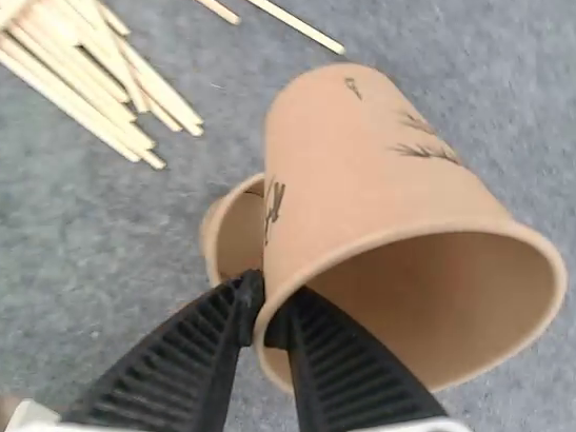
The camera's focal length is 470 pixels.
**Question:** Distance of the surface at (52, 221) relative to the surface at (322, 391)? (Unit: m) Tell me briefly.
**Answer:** About 0.220 metres.

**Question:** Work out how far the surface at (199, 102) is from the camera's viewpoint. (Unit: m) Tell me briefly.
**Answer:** Approximately 0.285 metres.

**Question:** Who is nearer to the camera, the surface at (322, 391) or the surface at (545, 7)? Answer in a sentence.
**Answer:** The surface at (322, 391) is the nearer one.

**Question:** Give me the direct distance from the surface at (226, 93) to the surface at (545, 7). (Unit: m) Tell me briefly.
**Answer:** Looks like 0.271 metres.

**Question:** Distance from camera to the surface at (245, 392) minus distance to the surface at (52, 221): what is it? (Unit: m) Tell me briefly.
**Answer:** Roughly 0.039 metres farther from the camera.

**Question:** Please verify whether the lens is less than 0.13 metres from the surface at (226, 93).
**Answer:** No.

